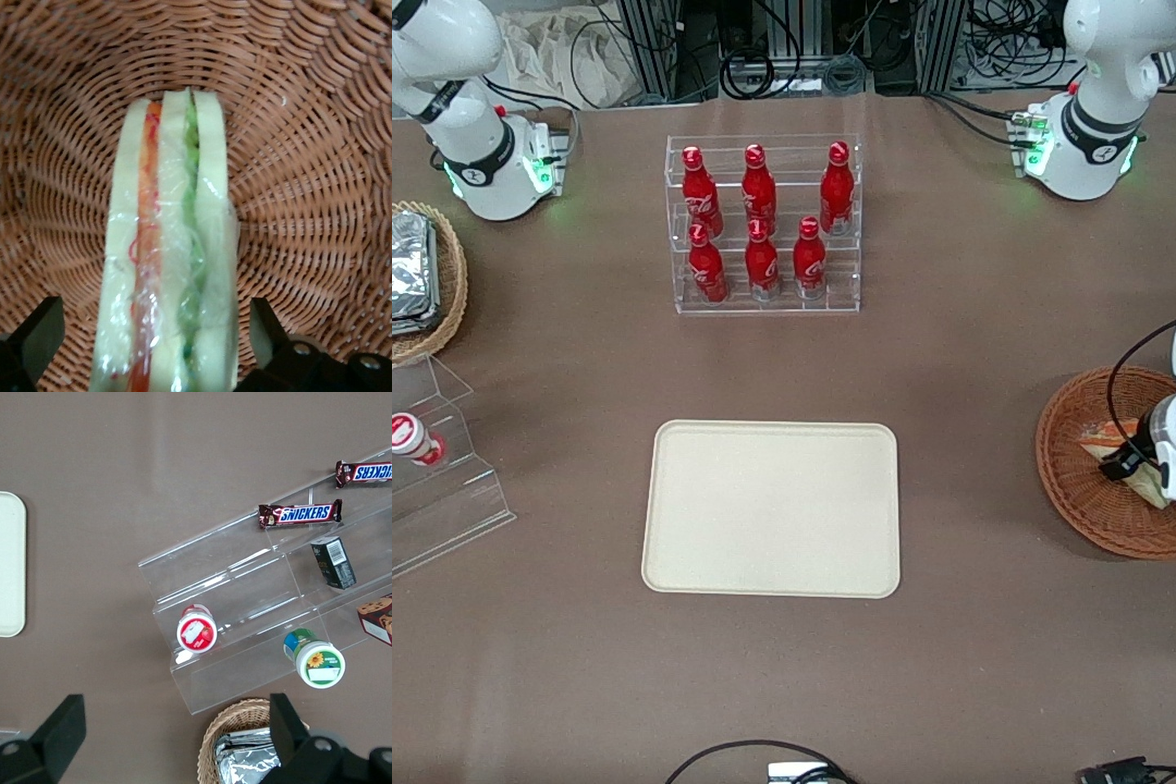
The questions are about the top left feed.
camera range to the spot at pixel (235, 41): 0.16 m
distance from the spot at pixel (322, 161) to the sandwich near (168, 246): 0.10 m
true distance the spot at pixel (179, 257) to the spot at pixel (78, 64): 0.13 m
the sandwich near (168, 246) camera distance: 0.12 m
direct distance the spot at pixel (377, 212)–the spot at pixel (58, 188): 0.19 m
